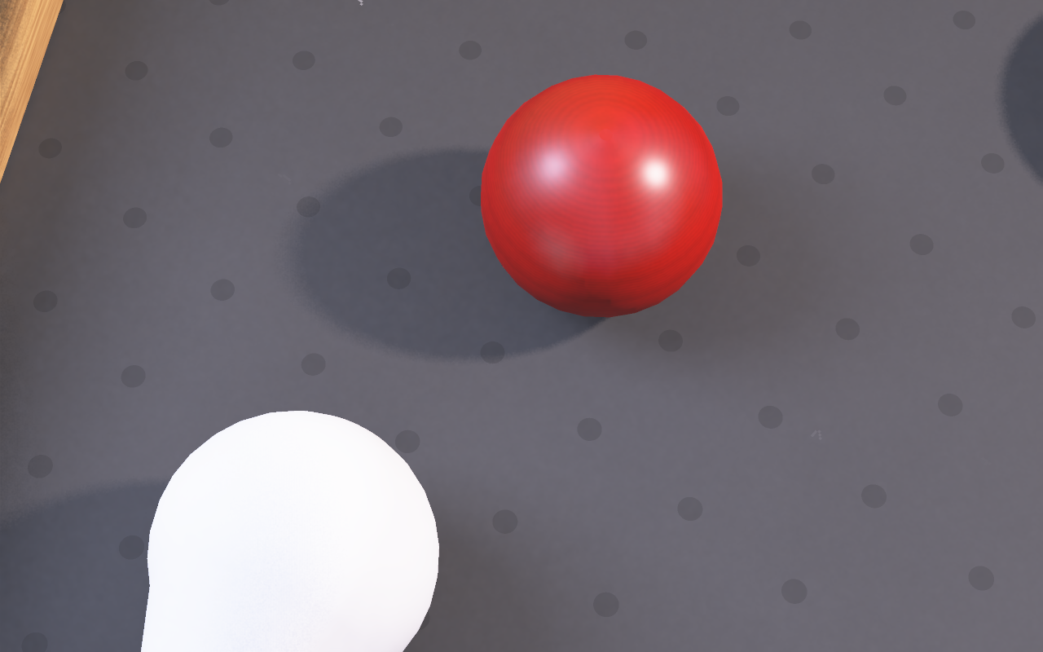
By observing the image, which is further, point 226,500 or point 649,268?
point 649,268

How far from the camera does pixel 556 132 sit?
1.101 ft

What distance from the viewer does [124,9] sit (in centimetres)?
39.5

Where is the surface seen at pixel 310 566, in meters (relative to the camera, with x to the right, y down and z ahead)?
(-0.032, 0.036, 0.300)

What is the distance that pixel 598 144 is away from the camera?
33.3cm

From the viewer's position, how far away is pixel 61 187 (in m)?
0.38

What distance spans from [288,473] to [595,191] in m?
0.07

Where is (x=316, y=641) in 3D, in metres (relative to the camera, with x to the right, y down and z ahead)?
(-0.031, 0.048, 0.302)

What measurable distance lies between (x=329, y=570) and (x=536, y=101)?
3.67 inches

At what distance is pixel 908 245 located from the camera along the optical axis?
1.223 feet

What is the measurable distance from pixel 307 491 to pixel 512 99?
112mm

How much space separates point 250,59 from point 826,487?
13.9 centimetres

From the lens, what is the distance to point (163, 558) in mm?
308

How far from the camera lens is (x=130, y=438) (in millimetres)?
356

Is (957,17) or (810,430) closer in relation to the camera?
(810,430)

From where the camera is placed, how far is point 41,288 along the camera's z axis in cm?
36.9

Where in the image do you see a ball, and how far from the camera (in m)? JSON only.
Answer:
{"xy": [601, 196], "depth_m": 0.331}

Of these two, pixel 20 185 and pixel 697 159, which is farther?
pixel 20 185
